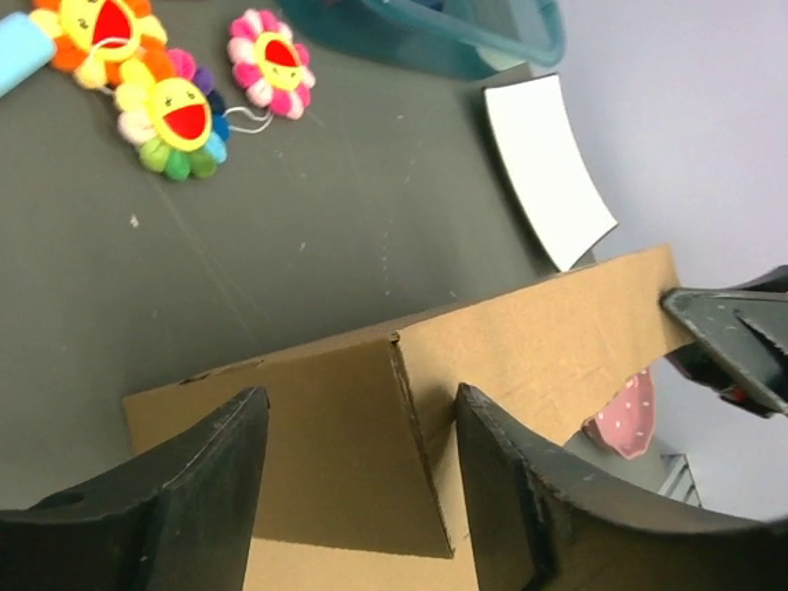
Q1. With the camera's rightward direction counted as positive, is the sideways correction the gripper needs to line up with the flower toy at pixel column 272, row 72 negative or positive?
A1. negative

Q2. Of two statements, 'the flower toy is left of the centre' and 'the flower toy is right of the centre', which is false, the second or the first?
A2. the second

